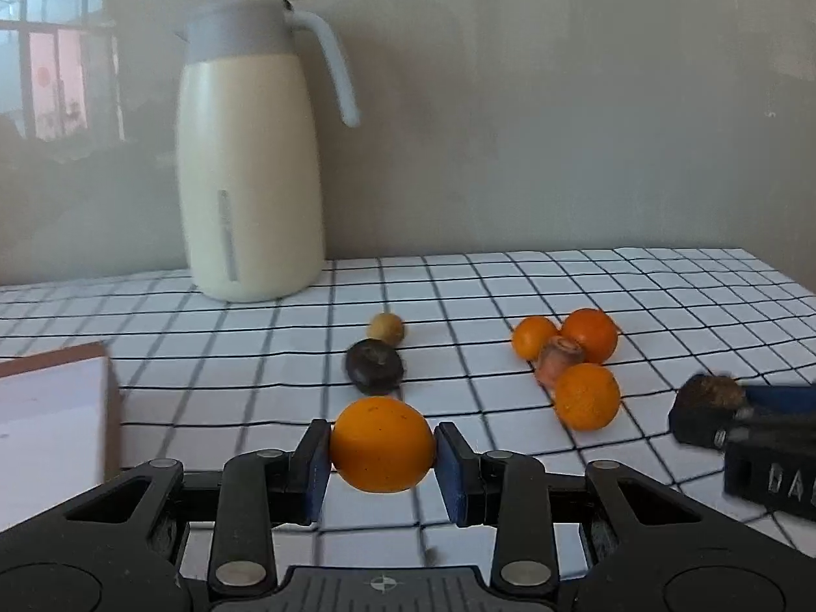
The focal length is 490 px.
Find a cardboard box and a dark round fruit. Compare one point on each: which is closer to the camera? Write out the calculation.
Cardboard box: pixel (10, 420), depth ≈ 26.0 cm
Dark round fruit: pixel (375, 367), depth ≈ 30.0 cm
Depths: 26.0 < 30.0
Closer to the camera: cardboard box
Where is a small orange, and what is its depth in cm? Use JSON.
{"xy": [584, 391], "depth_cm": 25.4}
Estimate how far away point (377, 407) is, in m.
0.14
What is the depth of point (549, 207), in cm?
53.4
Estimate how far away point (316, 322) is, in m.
0.40
